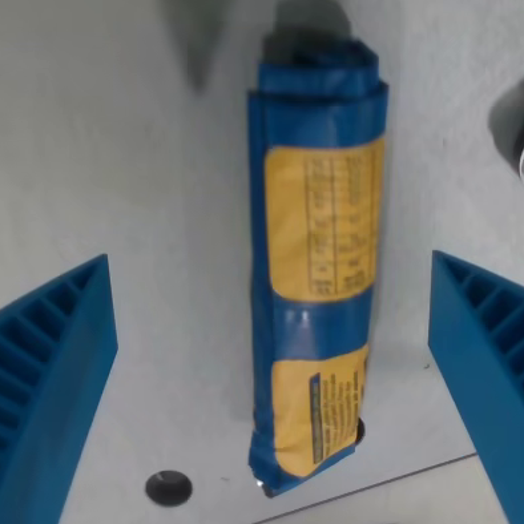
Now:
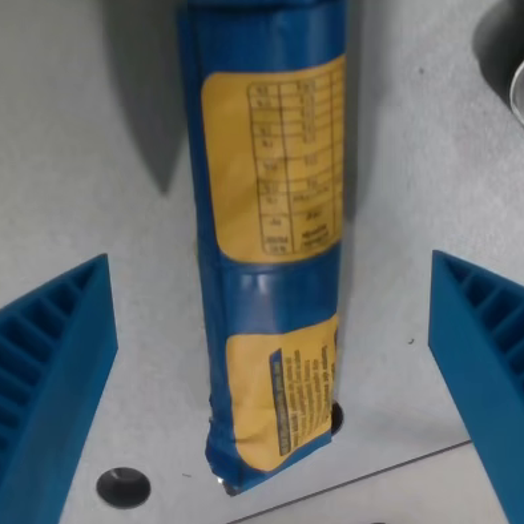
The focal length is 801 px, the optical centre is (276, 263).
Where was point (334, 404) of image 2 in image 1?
[359, 420]
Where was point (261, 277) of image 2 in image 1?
[306, 312]
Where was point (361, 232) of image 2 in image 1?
[387, 273]
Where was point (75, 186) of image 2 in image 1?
[147, 230]
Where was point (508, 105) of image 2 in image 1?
[517, 173]
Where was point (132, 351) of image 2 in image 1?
[185, 370]
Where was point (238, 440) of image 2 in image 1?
[278, 450]
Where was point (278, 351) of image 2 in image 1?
[317, 375]
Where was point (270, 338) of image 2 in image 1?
[311, 363]
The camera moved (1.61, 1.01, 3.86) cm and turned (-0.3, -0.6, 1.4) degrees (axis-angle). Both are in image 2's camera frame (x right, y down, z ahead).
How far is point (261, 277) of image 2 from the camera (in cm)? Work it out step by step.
Same point in image 1: (306, 312)
Lens distortion: small
With the camera's turn undone = (306, 312) rotated by (0.3, 0.6, -1.4) degrees = (316, 307)
Shift in x = 316 - 261 = 55 px
Pixels from centre = 316 - 276 = 40 px
Depth = (focal length * move right - pixels from centre * move ahead) / shift = (801 * 1.61 - 40 * 3.86) / 55 = (1289.61 - 154.4) / 55 = 1135.21 / 55 = 20.6 cm
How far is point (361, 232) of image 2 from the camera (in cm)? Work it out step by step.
Same point in image 1: (387, 273)
Lens distortion: small
With the camera's turn undone = (387, 273) rotated by (0.3, 0.6, -1.4) degrees = (396, 266)
Shift in x = 396 - 361 = 35 px
Pixels from centre = 396 - 276 = 120 px
Depth = (focal length * move right - pixels from centre * move ahead) / shift = (801 * 1.61 - 120 * 3.86) / 35 = (1289.61 - 463.2) / 35 = 826.41 / 35 = 23.6 cm
